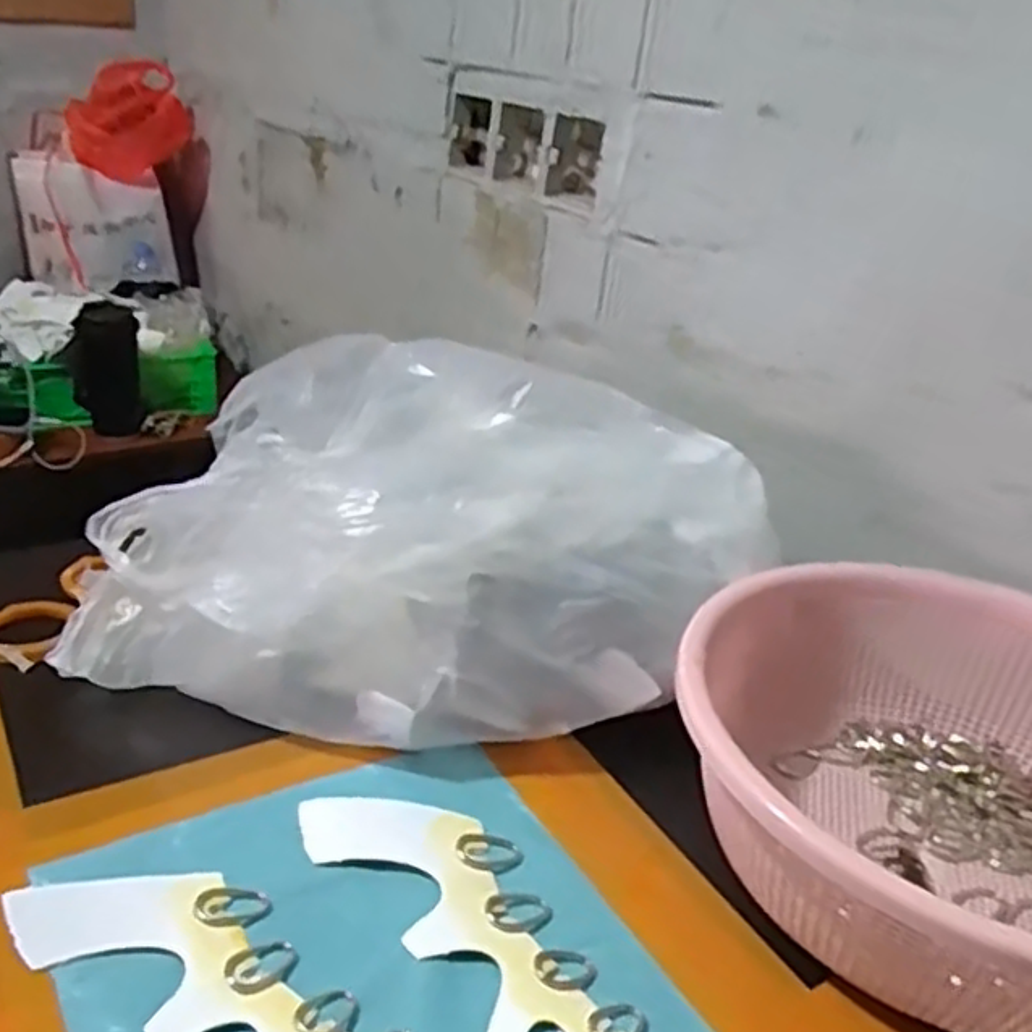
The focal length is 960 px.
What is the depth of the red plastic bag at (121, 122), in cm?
156.8
